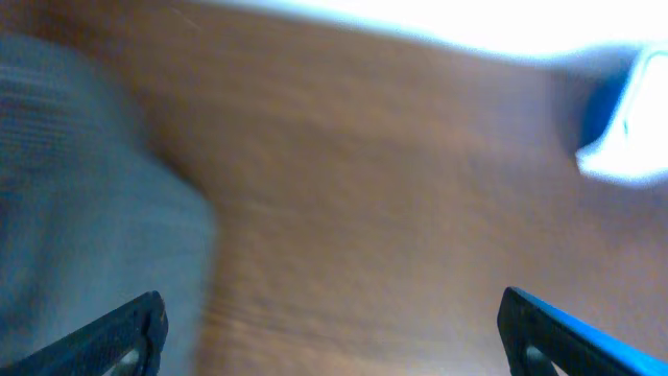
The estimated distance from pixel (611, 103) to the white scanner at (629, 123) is 0.084 m.
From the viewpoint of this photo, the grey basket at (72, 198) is 0.414 m away.
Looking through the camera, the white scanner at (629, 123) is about 0.389 m away.
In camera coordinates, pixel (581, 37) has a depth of 0.403 m.
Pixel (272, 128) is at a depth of 0.462 m.
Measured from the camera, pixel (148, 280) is 0.403 m away.
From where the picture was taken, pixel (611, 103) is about 0.455 m away.
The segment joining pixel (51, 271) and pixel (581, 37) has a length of 0.692 m.
